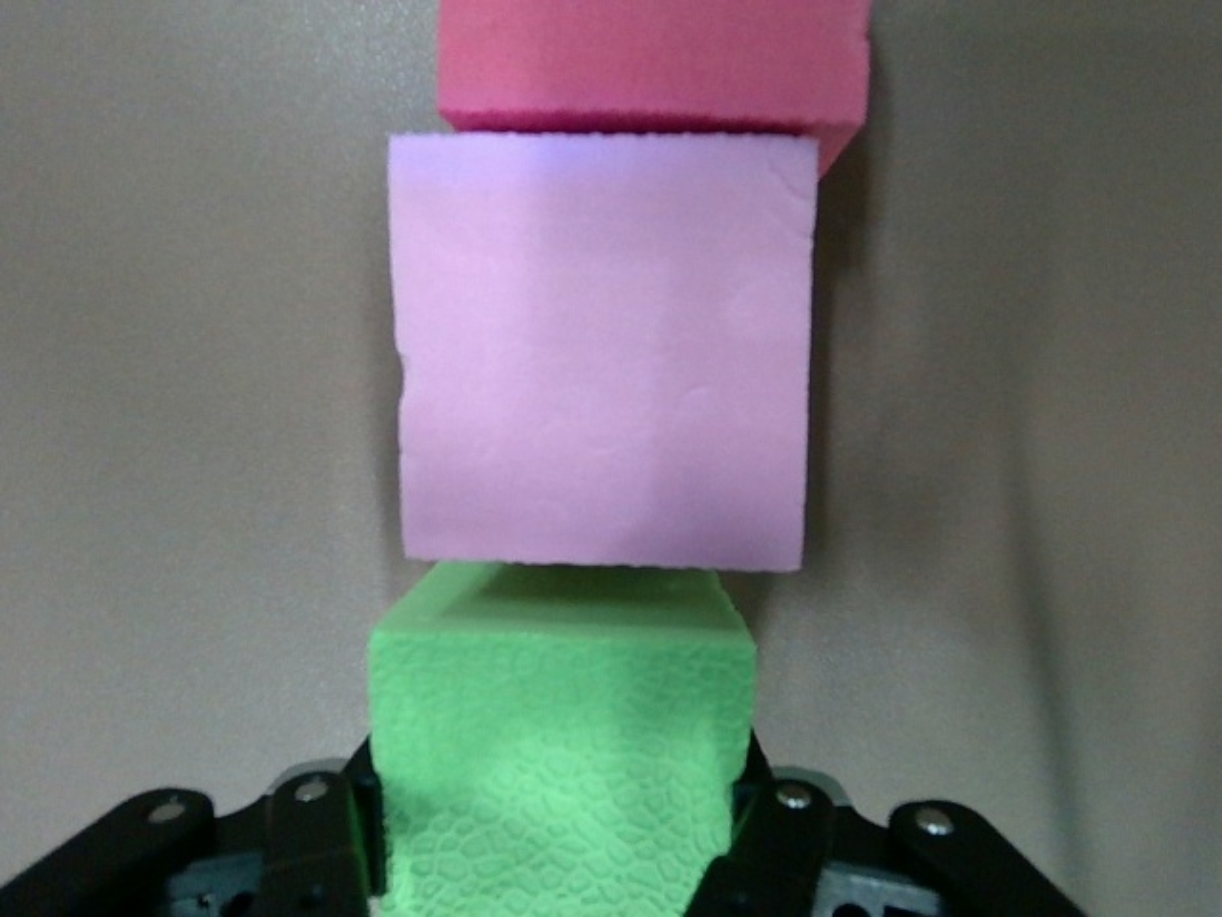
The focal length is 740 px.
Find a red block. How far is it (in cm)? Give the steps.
Position in the image: (650, 58)
Edge pixels: (438, 86), (867, 86)
Size in pixels = 867 − 438 = 429 px
True size ≈ 5.8 cm
Distance = focal length × true size / size in pixels = 740 × 5.8 / 429 = 10.0 cm
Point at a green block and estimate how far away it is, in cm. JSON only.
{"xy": [554, 726], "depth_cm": 11.5}
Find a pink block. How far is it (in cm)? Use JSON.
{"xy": [602, 344], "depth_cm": 10.7}
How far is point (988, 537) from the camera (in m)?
0.168
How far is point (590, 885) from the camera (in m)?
0.118
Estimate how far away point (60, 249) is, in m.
0.160
